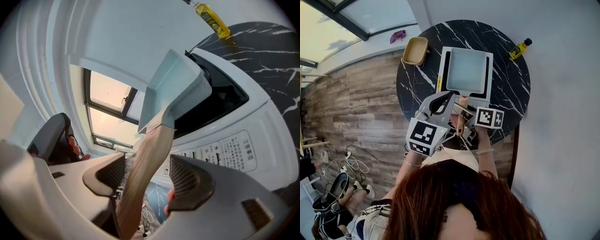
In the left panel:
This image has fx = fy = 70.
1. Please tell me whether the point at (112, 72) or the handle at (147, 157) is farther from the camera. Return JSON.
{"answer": "point at (112, 72)"}
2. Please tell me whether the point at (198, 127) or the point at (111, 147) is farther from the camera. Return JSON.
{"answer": "point at (111, 147)"}
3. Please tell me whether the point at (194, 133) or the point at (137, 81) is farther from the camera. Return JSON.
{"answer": "point at (137, 81)"}
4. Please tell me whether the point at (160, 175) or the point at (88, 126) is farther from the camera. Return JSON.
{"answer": "point at (88, 126)"}
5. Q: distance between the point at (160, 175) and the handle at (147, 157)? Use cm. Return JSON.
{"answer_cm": 11.4}
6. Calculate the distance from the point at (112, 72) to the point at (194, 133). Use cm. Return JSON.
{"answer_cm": 92.1}
